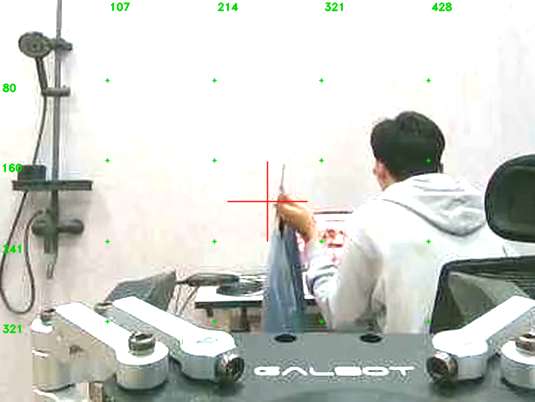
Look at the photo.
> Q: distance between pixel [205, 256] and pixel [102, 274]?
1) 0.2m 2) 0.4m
2)
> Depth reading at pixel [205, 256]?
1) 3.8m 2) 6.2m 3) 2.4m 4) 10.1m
3)
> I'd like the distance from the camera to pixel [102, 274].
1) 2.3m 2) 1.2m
1)
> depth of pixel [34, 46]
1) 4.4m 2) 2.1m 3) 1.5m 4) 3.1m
2)
